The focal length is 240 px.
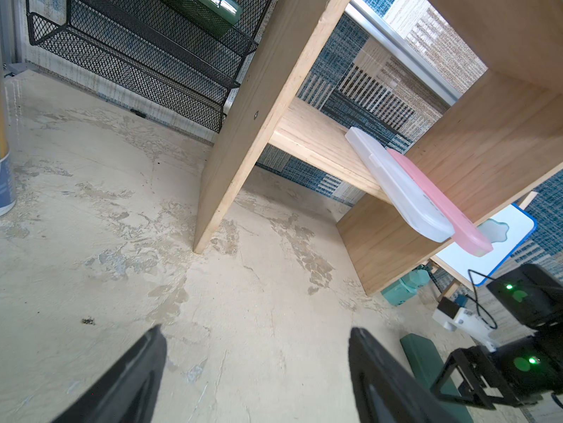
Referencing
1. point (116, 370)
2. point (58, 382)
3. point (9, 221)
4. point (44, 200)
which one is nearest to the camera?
point (116, 370)

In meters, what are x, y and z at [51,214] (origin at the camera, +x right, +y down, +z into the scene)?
(-0.285, 0.003, 0.267)

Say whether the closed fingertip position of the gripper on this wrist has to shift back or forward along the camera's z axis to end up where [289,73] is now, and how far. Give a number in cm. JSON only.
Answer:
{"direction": "forward", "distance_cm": 11.7}

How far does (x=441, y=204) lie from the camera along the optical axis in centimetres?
37.7

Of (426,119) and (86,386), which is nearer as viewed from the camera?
(86,386)

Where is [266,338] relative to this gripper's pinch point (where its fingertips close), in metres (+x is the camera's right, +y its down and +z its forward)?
(-0.013, 0.115, 0.233)

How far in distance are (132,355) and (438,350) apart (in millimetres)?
645

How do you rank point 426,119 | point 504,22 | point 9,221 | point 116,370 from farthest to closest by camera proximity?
point 426,119
point 504,22
point 9,221
point 116,370

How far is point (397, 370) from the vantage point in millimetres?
76

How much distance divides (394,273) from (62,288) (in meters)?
0.53

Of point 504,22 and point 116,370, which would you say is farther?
point 504,22

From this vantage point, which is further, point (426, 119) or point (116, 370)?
point (426, 119)

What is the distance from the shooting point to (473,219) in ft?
1.36

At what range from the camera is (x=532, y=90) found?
39.3 cm

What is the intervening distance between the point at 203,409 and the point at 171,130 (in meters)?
0.50

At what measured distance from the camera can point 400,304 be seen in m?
0.56

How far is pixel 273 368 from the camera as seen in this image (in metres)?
0.31

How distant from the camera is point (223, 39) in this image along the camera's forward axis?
461mm

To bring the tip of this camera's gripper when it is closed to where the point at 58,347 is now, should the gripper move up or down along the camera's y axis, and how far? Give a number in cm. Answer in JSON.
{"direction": "down", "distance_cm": 6.9}

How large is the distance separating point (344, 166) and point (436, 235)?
0.12 m

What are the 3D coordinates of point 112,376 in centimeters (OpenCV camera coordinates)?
(-4.9, 4.5, 6.5)

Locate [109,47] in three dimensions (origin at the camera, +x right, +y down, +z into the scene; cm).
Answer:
(-34.6, -30.9, 43.5)

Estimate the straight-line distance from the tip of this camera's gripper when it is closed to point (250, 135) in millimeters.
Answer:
216

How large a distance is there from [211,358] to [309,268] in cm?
25.4

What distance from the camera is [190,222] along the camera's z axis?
382 mm

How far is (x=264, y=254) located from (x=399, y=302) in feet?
1.10

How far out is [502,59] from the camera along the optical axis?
387 millimetres
